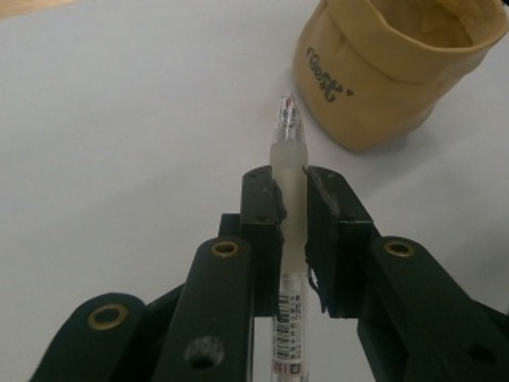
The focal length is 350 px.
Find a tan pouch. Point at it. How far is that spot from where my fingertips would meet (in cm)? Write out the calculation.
Where the fingertips would meet: at (285, 197), depth ≈ 11.2 cm
Tan pouch: at (395, 72), depth ≈ 14.5 cm
Ahead = object depth - fingertip depth = 14.5 - 11.2 = 3.3 cm
Right of the fingertips ≈ 4.9 cm
Down from the fingertips ≈ -5.2 cm
Total distance = √(ahead² + right² + down²) = √(3.3² + 4.9² + (-5.2)²) = 7.9 cm
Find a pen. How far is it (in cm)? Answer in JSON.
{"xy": [288, 159], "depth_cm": 10.3}
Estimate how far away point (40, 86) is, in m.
0.189
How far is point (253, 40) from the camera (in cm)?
23.2
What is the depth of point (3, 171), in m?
0.164
